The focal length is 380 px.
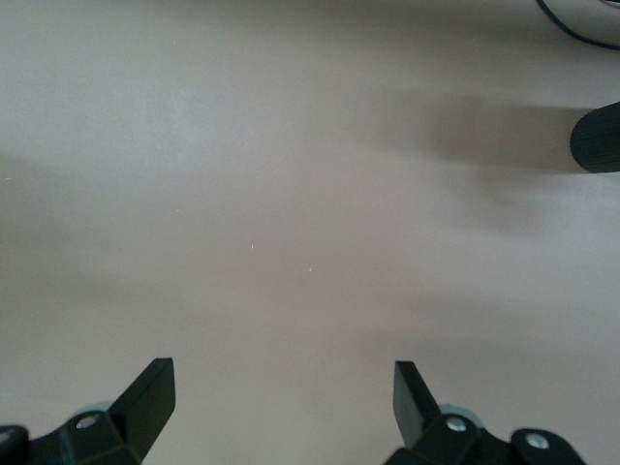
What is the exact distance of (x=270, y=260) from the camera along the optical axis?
0.59m

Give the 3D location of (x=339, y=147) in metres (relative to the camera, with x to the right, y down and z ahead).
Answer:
(0.041, -0.132, 0.572)

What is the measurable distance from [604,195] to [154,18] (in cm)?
73.4

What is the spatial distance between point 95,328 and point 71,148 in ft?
0.96

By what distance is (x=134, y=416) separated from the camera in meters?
0.12

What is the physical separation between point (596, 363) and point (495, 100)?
0.45 meters

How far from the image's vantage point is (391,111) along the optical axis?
1.852 feet

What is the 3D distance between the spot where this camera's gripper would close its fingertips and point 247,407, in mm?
521

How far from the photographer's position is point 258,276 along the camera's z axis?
597 mm

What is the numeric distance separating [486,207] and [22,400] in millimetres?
830

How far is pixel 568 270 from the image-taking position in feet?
1.90

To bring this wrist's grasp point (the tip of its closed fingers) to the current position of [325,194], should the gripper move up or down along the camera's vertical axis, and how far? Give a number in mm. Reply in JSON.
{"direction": "up", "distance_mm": 121}

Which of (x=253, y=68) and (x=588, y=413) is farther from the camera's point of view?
(x=588, y=413)

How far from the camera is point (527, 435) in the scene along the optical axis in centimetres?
9.9

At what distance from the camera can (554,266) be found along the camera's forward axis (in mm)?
580

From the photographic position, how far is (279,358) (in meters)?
0.61

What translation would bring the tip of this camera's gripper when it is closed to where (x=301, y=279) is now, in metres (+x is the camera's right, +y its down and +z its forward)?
(-0.006, 0.012, 0.432)

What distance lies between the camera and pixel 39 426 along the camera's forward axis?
63.8 centimetres

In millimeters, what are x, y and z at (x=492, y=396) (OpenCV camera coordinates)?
(293, 265, 605)

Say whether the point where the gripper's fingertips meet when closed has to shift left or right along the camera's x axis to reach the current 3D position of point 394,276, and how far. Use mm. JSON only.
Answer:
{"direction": "right", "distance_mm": 140}

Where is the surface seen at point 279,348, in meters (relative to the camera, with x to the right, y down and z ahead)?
(-0.054, 0.186, 0.609)

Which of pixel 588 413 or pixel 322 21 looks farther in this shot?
pixel 588 413

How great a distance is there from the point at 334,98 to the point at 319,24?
11.0 cm

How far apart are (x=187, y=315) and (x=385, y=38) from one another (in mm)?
528

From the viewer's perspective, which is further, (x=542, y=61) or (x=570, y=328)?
(x=570, y=328)
